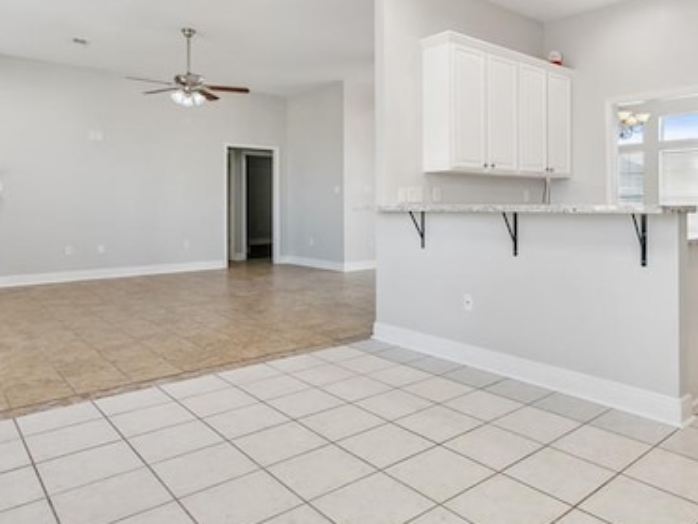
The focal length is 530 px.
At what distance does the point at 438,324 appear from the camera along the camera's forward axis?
3.84 meters

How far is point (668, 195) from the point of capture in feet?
16.2

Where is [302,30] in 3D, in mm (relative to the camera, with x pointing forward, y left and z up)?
(5849, 500, 2586)

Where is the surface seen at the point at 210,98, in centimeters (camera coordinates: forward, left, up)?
(620, 155, 189)

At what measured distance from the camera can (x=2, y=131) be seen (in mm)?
7374

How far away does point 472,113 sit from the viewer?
4.20m

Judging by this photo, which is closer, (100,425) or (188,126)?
(100,425)

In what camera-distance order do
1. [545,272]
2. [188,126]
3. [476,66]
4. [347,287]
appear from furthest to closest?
1. [188,126]
2. [347,287]
3. [476,66]
4. [545,272]

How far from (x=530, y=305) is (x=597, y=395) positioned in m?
0.62

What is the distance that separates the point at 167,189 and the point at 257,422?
21.6ft

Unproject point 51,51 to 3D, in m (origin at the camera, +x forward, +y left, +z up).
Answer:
(6.99, 3.67, 2.66)

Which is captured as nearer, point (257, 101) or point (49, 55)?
point (49, 55)

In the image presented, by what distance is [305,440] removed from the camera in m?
2.61

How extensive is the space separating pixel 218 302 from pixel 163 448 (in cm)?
360

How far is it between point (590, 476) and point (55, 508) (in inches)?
79.6

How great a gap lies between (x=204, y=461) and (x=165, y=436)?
37cm

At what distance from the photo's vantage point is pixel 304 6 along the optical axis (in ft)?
16.7

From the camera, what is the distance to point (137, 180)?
8433 mm

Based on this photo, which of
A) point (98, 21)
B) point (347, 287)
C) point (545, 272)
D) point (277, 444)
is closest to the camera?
point (277, 444)

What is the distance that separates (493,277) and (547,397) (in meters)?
0.81

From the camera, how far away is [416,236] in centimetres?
397

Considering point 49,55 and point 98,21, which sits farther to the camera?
point 49,55

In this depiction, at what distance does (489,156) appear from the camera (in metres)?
4.37
